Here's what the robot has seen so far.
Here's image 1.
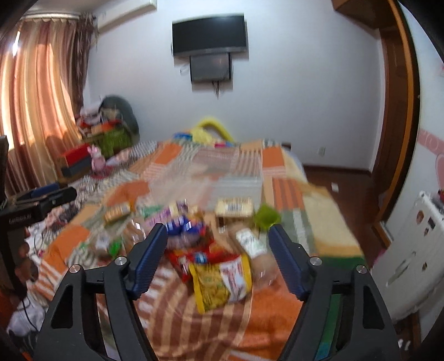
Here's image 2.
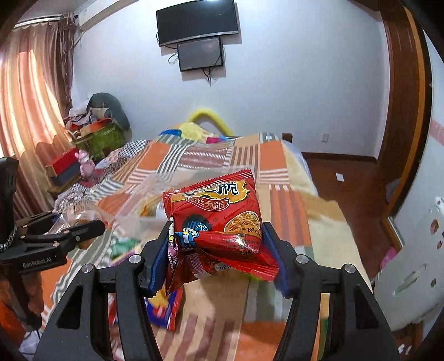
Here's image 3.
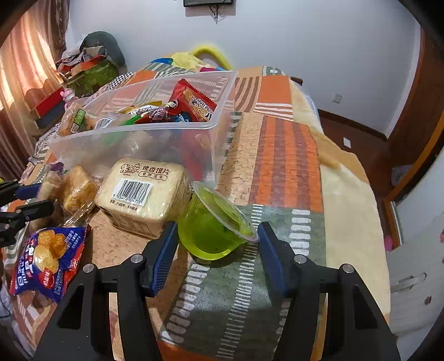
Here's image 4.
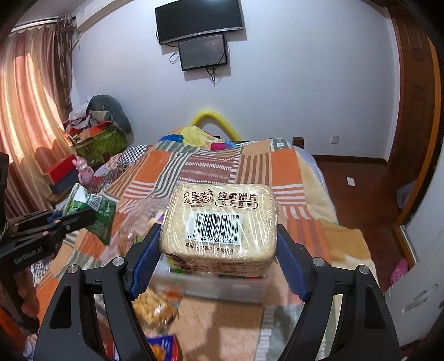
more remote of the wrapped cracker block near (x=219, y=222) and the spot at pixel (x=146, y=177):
the spot at pixel (x=146, y=177)
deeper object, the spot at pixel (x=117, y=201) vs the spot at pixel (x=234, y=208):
the spot at pixel (x=117, y=201)
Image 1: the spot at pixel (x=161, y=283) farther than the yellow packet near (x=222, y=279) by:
0.03 metres
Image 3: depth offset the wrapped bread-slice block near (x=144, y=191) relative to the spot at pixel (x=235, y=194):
-0.03 metres
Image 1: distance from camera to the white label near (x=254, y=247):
0.22 metres
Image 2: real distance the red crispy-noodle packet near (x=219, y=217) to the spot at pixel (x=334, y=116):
1.89 metres
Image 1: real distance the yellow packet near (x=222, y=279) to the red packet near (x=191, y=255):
0.06 metres
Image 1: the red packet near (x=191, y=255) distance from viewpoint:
0.22 metres
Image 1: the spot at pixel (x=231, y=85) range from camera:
1.47 metres
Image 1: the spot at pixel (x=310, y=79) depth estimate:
1.29 metres
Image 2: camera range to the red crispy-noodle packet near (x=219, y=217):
0.10 metres
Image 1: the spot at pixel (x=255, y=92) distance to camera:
1.48 metres
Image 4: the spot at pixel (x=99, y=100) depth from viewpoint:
1.33 metres
